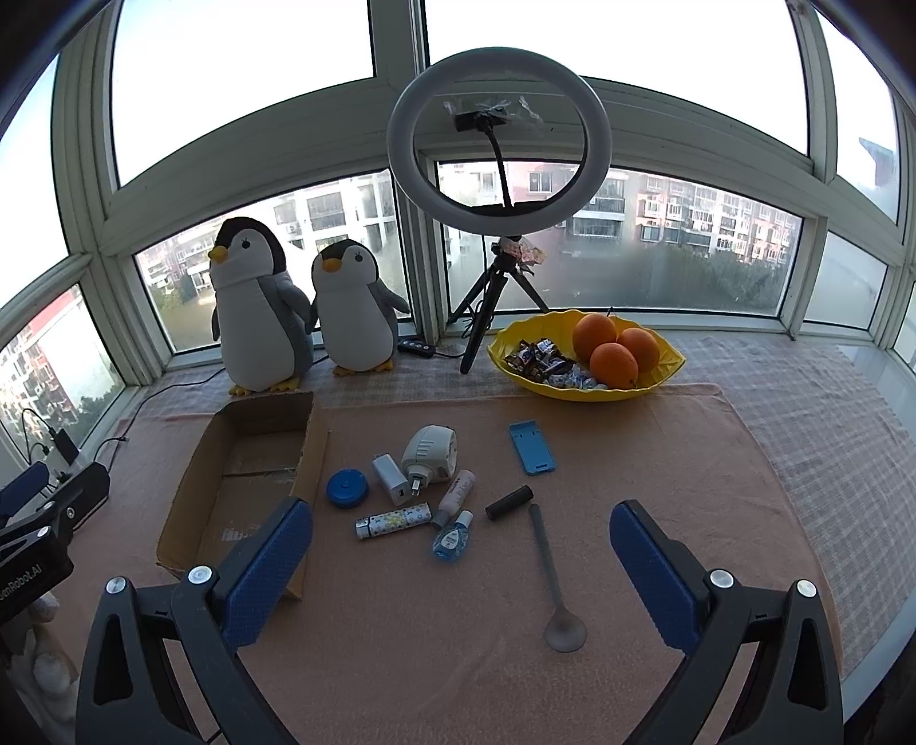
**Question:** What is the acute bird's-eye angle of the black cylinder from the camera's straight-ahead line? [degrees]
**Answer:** about 65 deg

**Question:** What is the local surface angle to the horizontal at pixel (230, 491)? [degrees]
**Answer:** about 2 deg

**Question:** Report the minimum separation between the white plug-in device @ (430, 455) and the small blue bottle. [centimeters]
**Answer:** about 4.5 centimetres

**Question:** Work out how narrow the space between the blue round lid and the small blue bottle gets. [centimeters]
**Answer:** about 10.1 centimetres

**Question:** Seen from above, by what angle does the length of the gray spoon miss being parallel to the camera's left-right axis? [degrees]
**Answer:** about 80 deg

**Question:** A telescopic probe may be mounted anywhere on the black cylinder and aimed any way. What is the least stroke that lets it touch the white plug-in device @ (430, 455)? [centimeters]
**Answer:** about 5.4 centimetres

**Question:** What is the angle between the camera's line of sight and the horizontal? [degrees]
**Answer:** about 36 deg

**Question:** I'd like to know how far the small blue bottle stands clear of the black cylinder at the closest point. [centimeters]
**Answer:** about 1.5 centimetres

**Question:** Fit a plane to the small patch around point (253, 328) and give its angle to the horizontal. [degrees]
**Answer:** about 79 deg

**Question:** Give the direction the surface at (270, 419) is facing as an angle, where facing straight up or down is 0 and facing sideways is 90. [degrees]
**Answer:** about 81 deg

